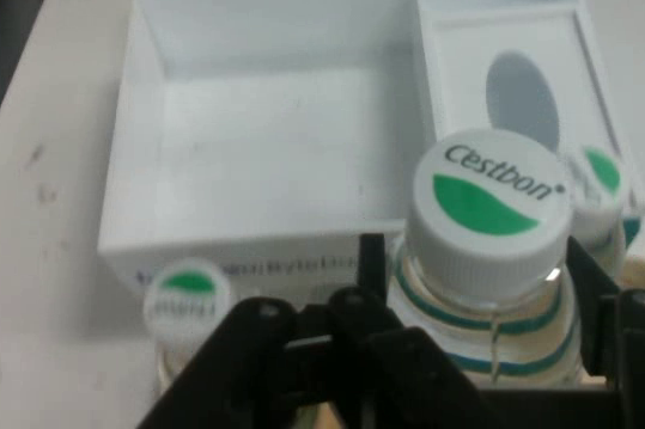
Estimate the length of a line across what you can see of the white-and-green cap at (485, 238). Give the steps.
True size ≈ 4.0 cm
Edges: (476, 304), (502, 130)
Apparent size = √((502 − 476)² + (304 − 130)²) = 176 px
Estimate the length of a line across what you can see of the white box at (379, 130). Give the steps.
True size ≈ 29.5 cm
Edges: (112, 153), (611, 111)
Apparent size = √((611 − 112)² + (153 − 111)²) = 501 px
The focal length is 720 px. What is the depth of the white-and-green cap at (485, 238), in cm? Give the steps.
Distance from the camera = focal length × true size / apparent size = 720 × 4.0 / 176 = 16.4 cm
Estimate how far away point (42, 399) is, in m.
0.43
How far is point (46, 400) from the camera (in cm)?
43.3
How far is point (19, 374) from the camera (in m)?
0.44
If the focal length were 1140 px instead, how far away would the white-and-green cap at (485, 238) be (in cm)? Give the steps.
Distance from the camera = focal length × true size / apparent size = 1140 × 4.0 / 176 = 25.9 cm
